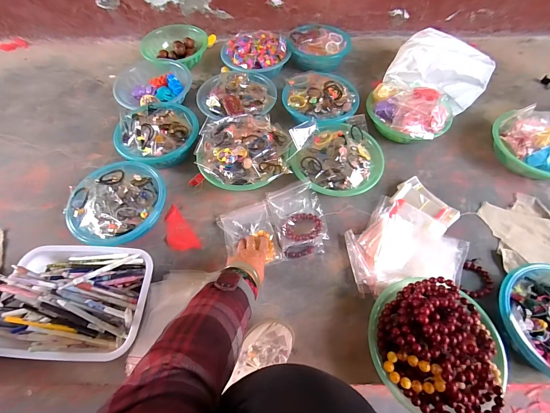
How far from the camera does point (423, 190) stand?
0.722m

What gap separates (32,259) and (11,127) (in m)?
0.547

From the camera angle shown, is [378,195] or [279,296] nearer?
[279,296]

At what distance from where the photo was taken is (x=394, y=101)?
0.806m

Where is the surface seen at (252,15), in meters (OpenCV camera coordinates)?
(-0.088, -0.736, 1.065)

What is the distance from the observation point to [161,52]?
1.027 meters

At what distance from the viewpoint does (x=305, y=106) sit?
0.802 meters

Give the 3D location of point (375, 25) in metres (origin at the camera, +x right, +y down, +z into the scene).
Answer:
(0.403, -0.728, 1.112)

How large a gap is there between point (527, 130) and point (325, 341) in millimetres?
792

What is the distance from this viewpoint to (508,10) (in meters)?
1.091

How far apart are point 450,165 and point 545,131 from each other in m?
0.221

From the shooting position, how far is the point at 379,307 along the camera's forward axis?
1.811ft

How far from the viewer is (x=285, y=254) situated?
0.651 metres

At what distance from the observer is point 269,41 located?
0.955m

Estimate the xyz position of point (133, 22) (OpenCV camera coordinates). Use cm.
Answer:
(-55.6, -72.3, 108.8)

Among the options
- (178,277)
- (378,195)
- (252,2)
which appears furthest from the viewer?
(252,2)

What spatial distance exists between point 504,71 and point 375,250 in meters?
0.969

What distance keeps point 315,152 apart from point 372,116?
0.771ft

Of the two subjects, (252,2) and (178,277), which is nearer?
(178,277)

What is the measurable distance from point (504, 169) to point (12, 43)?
186.2 cm

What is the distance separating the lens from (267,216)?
0.701 m

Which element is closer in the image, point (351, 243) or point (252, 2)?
point (351, 243)

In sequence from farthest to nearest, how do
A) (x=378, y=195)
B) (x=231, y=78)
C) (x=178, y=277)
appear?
(x=231, y=78), (x=378, y=195), (x=178, y=277)
